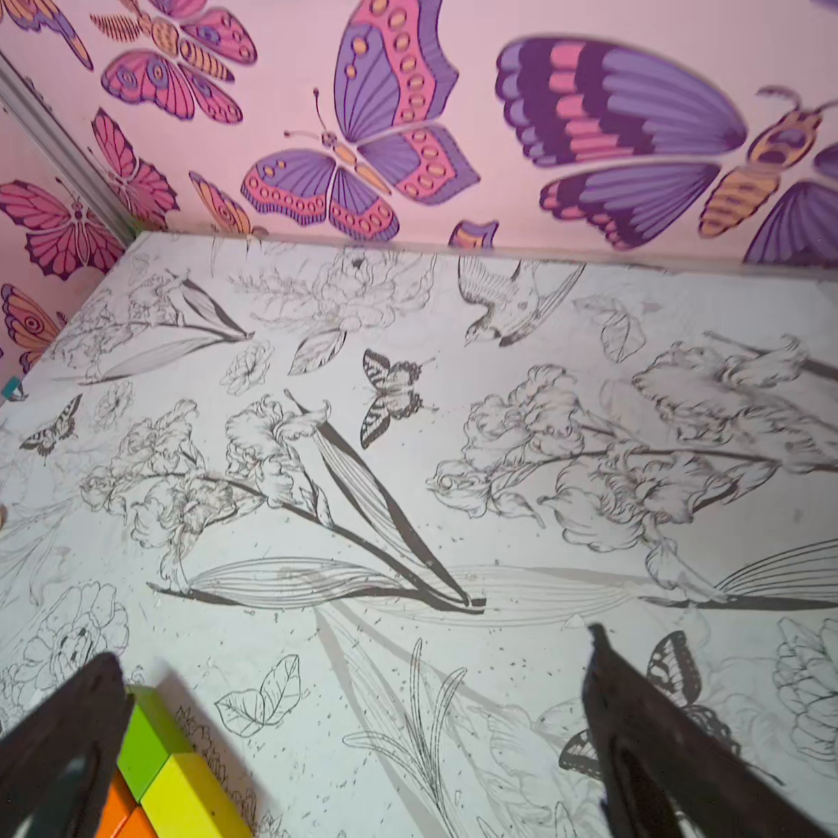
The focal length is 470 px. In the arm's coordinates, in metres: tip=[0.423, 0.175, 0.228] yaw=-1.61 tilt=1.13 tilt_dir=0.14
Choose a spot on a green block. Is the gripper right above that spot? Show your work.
Green block: pixel (155, 737)
Going straight down, the gripper lands at: (493, 747)
Error right in the picture: about -0.204 m
Error up in the picture: about 0.005 m
Picture right, in the arm's axes = (cos(yaw), sin(yaw)) = (cos(-1.61), sin(-1.61)) = (-0.039, -0.999)
Picture up, in the arm's axes = (-sin(yaw), cos(yaw)) = (0.999, -0.039)
Move = error right * picture right + error up * picture up = -0.204 * (-0.039, -0.999) + 0.005 * (0.999, -0.039) = (0.013, 0.204) m
New position = tip + move = (0.423, 0.175) + (0.013, 0.204) = (0.436, 0.379) m
Length of the move = sqrt(0.013^2 + 0.204^2) = 0.204 m
Lined up (within 0.02 m)? 0.204 >= 0.02, so no
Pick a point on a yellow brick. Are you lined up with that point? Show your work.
Yellow brick: pixel (188, 807)
Going straight down, the gripper lands at: (493, 747)
Error right in the picture: about -0.172 m
Error up in the picture: about -0.027 m
Picture right, in the arm's axes = (cos(yaw), sin(yaw)) = (cos(-1.61), sin(-1.61)) = (-0.039, -0.999)
Picture up, in the arm's axes = (-sin(yaw), cos(yaw)) = (0.999, -0.039)
Move = error right * picture right + error up * picture up = -0.172 * (-0.039, -0.999) + (-0.027) * (0.999, -0.039) = (-0.020, 0.173) m
New position = tip + move = (0.423, 0.175) + (-0.020, 0.173) = (0.403, 0.348) m
Length of the move = sqrt((-0.020)^2 + 0.173^2) = 0.174 m
Lined up (within 0.02 m)? 0.174 >= 0.02, so no
